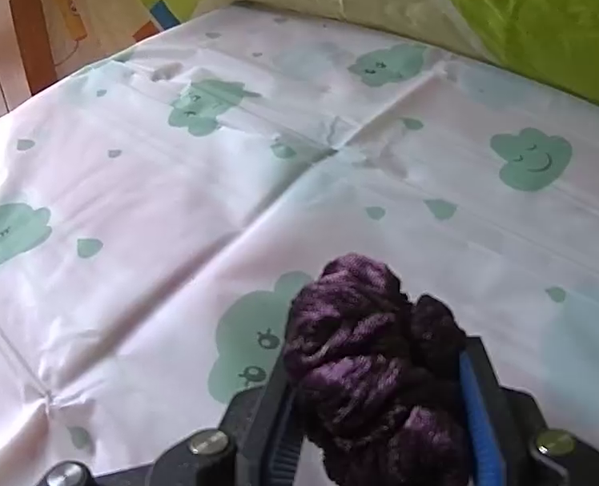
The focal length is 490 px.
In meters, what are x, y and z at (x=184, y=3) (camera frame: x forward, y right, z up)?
(0.427, -0.119, 0.228)

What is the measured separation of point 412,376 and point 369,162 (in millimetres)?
155

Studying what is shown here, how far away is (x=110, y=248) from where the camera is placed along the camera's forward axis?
0.20m

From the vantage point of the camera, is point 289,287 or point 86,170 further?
point 86,170

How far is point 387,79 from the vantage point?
29.9 cm

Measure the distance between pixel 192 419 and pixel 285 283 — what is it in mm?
62

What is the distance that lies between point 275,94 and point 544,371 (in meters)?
0.21

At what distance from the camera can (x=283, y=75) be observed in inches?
11.83

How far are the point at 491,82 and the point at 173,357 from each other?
260 mm

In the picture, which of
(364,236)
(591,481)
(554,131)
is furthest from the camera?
(554,131)

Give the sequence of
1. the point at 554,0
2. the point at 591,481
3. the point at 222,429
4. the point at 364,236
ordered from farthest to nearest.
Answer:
the point at 554,0 → the point at 364,236 → the point at 222,429 → the point at 591,481

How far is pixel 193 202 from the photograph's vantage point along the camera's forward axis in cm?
21.5

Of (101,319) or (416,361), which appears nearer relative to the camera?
(416,361)

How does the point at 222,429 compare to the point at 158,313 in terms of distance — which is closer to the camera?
the point at 222,429

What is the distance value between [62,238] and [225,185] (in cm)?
7.9

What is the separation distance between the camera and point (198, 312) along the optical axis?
0.17 metres

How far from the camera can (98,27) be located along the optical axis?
56.2 centimetres

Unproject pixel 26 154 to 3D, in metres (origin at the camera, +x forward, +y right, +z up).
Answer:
(0.247, -0.159, 0.048)

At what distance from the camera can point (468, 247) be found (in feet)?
0.64

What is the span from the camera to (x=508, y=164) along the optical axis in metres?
0.24

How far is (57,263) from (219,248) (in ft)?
0.24

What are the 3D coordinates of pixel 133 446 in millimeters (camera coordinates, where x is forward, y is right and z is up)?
(137, -53, -62)

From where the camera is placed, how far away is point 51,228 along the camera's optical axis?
205mm
